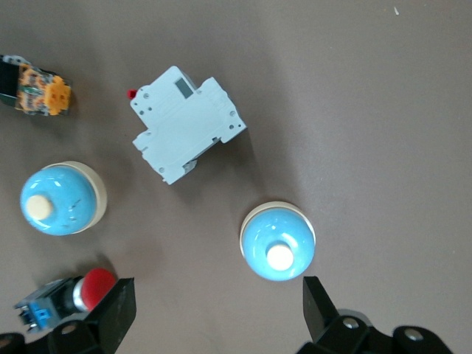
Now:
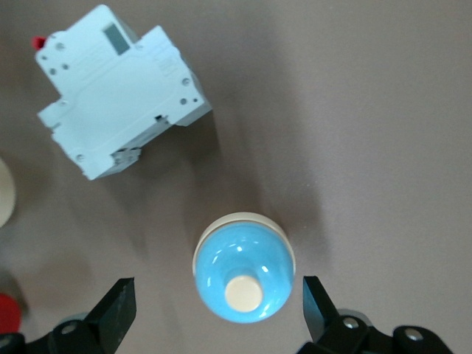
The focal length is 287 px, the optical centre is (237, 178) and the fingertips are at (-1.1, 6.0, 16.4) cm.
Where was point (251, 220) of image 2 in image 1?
[280, 206]
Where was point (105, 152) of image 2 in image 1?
[178, 164]
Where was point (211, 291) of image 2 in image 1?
[256, 258]
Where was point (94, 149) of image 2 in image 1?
[171, 163]
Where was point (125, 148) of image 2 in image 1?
[190, 161]
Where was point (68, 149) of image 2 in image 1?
[153, 164]
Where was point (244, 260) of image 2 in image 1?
[278, 235]
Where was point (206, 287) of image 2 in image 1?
[252, 256]
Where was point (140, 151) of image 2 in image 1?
[196, 161]
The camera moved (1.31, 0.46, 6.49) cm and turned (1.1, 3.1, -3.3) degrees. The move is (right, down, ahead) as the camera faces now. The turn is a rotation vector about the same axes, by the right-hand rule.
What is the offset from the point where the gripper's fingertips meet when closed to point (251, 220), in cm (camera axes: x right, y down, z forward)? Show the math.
Match in image 1: (280, 206)
Lens distortion: small, but the parallax is too slight for a reliable depth
Depth by eye ~ 17.6 cm
Right of the camera = (x - centre x) * depth / focal length = (251 - 237) * 17.6 / 287 = 0.9 cm
Down from the camera = (y - centre y) * depth / focal length = (220 - 178) * 17.6 / 287 = 2.6 cm
Offset = (right, down, depth) - fingertips = (0.9, 2.6, 17.6) - (-1.1, 6.0, 16.4) = (2.0, -3.4, 1.2) cm
Would the fingertips close on that exact spot? no
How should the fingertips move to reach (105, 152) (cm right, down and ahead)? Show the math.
Match in image 1: (178, 164)
Lens distortion: small
Without the rotation = (178, 164) rotated by (-1.1, -3.1, 3.3) degrees = (162, 166)
Parallax in x = 162 - 105 = 57 px
Pixels from centre = 162 - 237 = -75 px
Depth = (focal length * move right - pixels from centre * move ahead) / parallax = (287 * 1.31 - (-75) * 6.49) / 57 = (375.97 - (-486.75)) / 57 = 862.72 / 57 = 15.1 cm
Right of the camera = (x - centre x) * depth / focal length = (105 - 237) * 15.1 / 287 = -6.9 cm
Down from the camera = (y - centre y) * depth / focal length = (152 - 178) * 15.1 / 287 = -1.4 cm
Offset = (right, down, depth) - fingertips = (-6.9, -1.4, 15.1) - (-1.1, 6.0, 16.4) = (-5.8, -7.4, -1.3) cm
Would the fingertips close on that exact spot? no
